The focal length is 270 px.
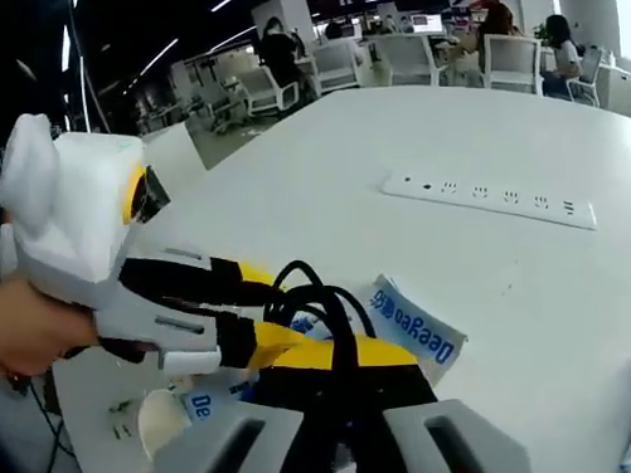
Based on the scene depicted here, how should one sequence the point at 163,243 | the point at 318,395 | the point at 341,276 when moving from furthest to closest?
the point at 163,243, the point at 341,276, the point at 318,395

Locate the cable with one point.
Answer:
(310, 289)

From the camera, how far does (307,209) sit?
36.3 centimetres

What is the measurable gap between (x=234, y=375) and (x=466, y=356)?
188 millimetres

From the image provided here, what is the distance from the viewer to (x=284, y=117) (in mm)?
2900

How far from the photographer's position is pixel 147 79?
3854 millimetres

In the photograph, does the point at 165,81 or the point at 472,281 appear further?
the point at 165,81

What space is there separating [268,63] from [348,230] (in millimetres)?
3156

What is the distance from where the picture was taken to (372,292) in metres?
0.234

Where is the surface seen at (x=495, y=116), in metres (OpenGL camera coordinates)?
(0.389, 0.259, -0.436)

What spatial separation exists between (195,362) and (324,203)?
0.286 m

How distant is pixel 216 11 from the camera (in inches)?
144.45

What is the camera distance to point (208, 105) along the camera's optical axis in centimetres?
416.9

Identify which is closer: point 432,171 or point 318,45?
point 432,171

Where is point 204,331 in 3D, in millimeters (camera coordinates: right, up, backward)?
(-56, -48, -119)

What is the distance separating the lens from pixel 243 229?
0.373 m

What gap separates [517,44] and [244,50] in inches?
191.97

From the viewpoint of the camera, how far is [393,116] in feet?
1.804
